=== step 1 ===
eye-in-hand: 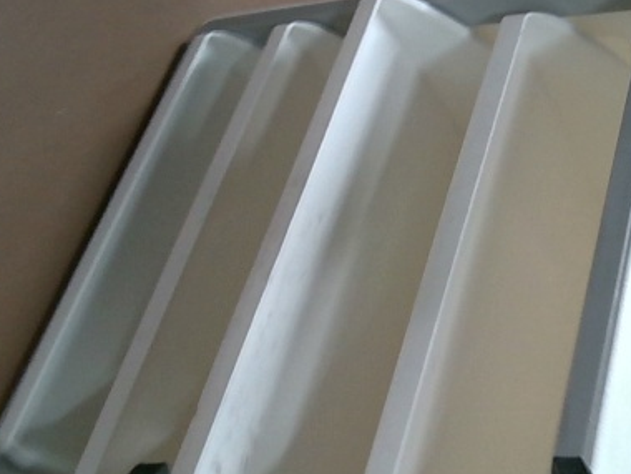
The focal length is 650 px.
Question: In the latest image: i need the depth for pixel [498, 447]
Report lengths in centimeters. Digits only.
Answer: 21.8

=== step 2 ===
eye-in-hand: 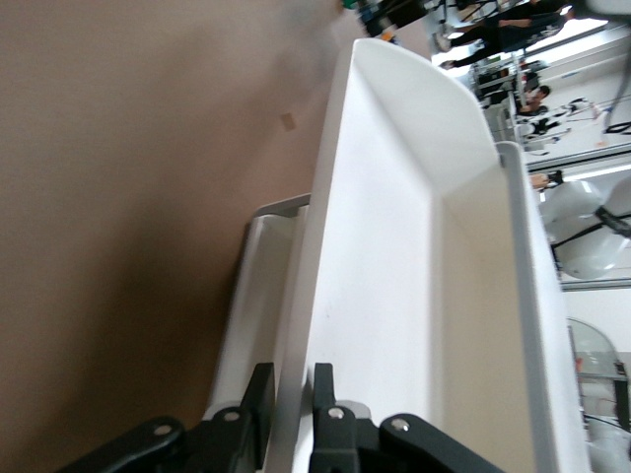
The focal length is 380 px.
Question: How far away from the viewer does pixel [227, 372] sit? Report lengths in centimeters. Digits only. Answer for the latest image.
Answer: 36.5

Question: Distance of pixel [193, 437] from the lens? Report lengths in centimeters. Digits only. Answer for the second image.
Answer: 11.4

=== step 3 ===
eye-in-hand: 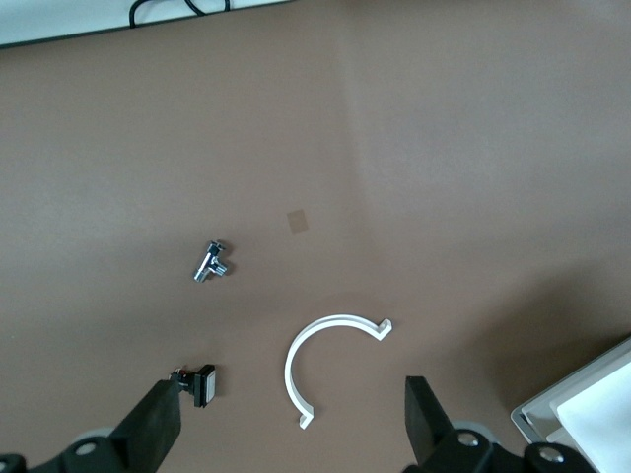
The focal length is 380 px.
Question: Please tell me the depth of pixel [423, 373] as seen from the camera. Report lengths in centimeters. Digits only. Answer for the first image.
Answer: 22.8

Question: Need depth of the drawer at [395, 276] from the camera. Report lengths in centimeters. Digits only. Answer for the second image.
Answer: 27.8

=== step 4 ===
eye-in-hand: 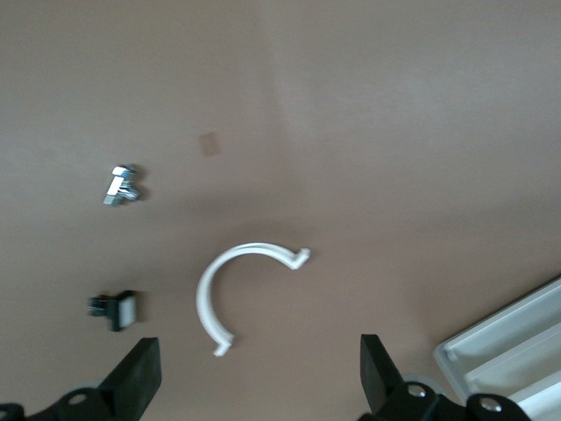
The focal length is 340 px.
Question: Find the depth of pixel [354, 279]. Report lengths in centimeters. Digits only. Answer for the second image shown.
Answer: 23.9

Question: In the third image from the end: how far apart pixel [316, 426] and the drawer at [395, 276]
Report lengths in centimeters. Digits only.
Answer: 17.6

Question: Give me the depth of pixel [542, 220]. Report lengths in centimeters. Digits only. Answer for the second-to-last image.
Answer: 53.3

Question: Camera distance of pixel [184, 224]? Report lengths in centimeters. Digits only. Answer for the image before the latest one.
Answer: 52.6

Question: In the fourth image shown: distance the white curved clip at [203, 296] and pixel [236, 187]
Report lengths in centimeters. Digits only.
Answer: 15.9

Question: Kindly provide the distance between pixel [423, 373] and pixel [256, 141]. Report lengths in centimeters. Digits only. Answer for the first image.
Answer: 16.3

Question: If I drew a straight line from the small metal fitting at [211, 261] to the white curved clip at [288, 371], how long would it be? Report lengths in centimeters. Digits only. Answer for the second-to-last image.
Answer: 18.9

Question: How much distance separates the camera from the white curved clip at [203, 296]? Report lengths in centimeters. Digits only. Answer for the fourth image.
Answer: 47.4

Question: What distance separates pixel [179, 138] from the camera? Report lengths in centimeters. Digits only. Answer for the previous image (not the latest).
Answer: 51.1

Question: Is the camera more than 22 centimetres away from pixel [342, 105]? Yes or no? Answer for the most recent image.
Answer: yes

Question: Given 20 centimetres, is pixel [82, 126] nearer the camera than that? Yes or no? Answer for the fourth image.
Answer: no

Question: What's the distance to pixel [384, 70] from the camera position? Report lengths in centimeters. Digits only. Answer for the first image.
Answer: 31.1

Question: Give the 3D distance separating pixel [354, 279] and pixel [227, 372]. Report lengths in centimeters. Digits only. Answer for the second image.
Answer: 19.6

